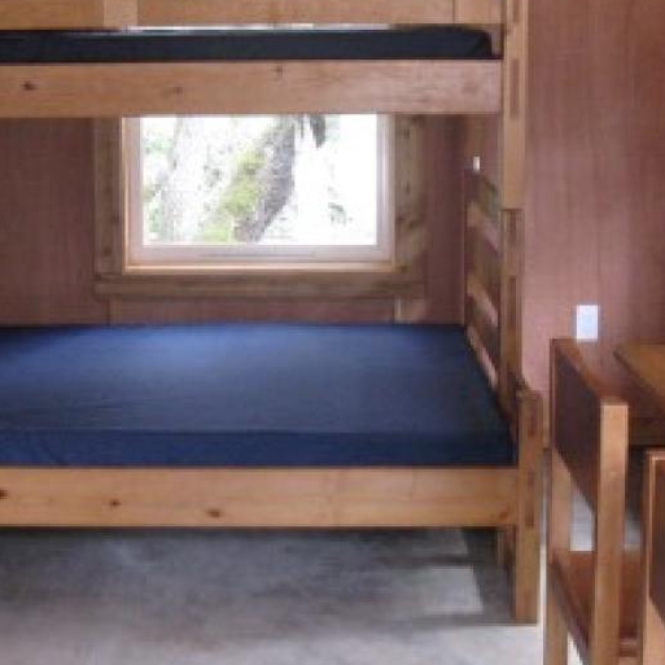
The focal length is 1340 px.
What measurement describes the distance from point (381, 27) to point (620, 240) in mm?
1267

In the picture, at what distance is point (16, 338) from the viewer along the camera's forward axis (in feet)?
13.1

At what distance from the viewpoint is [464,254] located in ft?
14.1

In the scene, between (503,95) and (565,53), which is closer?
(503,95)

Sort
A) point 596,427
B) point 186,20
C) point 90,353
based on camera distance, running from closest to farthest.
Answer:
1. point 596,427
2. point 186,20
3. point 90,353

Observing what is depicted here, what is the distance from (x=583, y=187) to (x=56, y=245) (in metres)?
1.70

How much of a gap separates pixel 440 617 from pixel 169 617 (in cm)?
64

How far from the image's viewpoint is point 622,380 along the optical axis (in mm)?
4362

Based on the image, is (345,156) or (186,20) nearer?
(186,20)

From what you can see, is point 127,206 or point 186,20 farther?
point 127,206

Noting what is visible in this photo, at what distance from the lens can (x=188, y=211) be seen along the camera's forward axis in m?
4.35

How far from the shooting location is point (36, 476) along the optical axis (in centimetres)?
316

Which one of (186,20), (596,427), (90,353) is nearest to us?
(596,427)

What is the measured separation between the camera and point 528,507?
3145mm

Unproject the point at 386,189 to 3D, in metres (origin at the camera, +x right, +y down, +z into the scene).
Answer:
(0.17, -0.46, 4.29)

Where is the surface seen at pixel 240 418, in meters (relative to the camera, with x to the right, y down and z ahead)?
(-0.22, 0.20, 3.20)

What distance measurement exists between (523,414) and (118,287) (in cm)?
167

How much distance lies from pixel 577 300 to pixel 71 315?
1.63m

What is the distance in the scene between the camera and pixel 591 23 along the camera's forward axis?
4158mm

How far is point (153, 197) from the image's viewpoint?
4.33 metres

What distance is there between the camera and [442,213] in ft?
14.1

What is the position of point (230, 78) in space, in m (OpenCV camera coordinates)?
(-0.24, -0.61, 3.16)

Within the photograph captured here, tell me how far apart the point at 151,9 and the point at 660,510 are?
6.39ft
